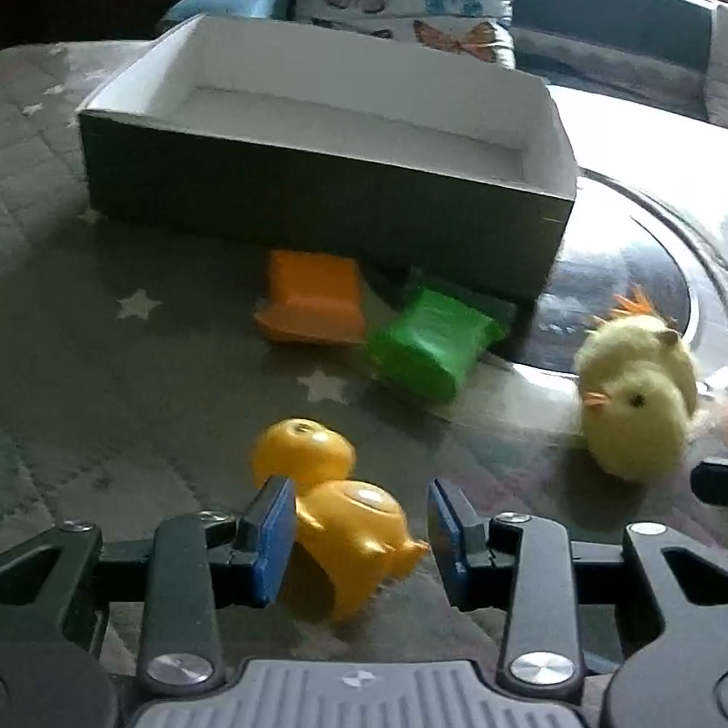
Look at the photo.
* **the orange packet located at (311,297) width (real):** 4.2 cm.
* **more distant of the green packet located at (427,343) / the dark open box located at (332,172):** The dark open box.
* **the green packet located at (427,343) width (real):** 4.0 cm.
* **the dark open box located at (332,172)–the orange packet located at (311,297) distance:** 6.7 cm.
